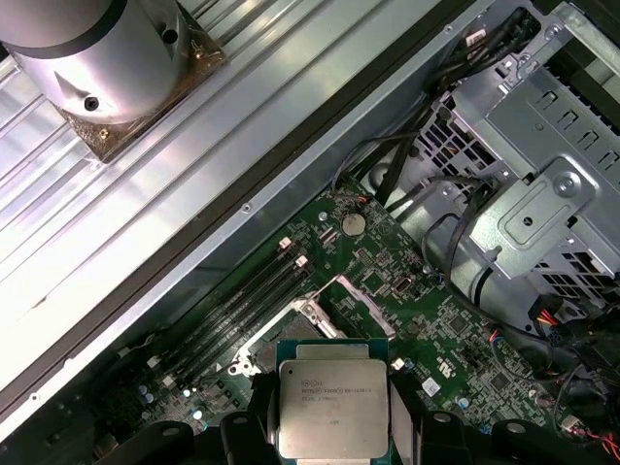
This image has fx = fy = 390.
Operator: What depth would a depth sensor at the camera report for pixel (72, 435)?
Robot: 10.1 in
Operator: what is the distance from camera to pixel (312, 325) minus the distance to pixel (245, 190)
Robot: 5.3 in
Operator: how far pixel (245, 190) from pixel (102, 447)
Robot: 10.1 in
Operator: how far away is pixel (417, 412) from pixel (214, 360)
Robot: 9.7 in
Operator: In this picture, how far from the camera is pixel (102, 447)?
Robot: 11.7 in
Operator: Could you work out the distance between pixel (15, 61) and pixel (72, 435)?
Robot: 14.2 in
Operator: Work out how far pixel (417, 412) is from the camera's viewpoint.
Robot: 4.6 in
